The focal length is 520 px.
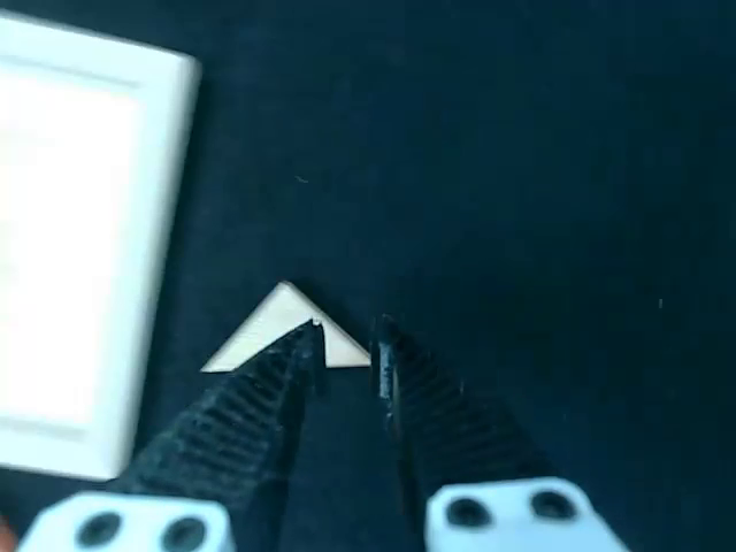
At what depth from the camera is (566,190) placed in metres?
0.156

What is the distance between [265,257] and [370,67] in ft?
0.207

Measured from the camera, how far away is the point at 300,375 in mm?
116

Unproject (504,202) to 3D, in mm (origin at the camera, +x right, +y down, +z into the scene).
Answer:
(43, -20, 156)

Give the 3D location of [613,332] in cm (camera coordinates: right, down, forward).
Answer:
(7.8, 2.0, 16.2)

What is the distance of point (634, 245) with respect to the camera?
15.9 cm

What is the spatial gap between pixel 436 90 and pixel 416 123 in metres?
0.011

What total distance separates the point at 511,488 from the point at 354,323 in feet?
0.274

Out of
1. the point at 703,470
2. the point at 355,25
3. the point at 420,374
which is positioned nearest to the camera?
the point at 420,374

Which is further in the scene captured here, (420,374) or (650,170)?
(650,170)

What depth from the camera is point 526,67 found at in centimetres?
15.2

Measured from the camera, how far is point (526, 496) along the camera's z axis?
0.258 feet

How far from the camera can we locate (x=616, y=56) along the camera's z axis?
153mm

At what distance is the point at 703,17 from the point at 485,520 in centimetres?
15.7

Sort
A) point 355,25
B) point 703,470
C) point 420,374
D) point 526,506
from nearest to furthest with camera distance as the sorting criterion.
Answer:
point 526,506
point 420,374
point 355,25
point 703,470

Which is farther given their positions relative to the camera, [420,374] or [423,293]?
[423,293]

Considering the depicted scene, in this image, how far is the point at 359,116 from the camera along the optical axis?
0.152 meters

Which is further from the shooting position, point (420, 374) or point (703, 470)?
point (703, 470)

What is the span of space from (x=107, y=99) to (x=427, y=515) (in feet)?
0.439

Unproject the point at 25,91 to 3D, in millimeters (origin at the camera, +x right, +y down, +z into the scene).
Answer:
(-93, -49, 144)

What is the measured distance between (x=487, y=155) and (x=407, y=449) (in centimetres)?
9.5

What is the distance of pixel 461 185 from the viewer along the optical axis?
0.509 feet

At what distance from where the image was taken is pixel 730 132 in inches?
6.16
